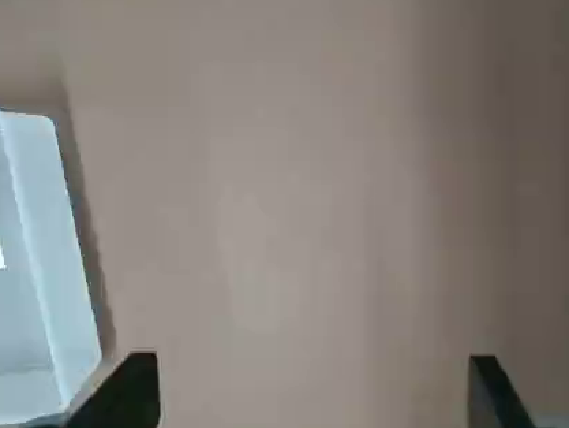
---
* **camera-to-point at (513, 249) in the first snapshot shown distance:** 587 mm
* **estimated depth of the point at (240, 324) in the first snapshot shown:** 649 mm
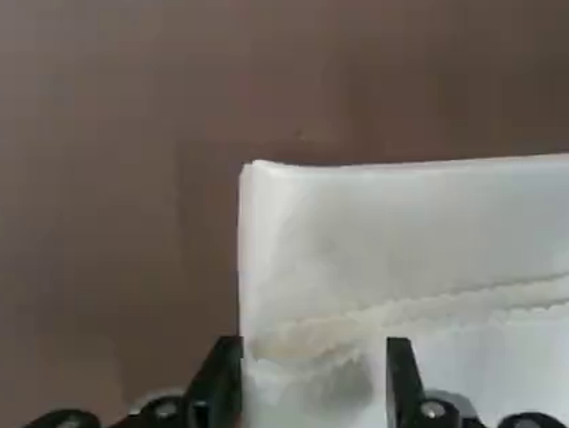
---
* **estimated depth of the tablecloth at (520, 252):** 172 mm
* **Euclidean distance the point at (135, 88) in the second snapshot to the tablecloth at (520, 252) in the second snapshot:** 141 mm
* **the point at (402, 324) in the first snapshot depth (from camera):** 622 mm
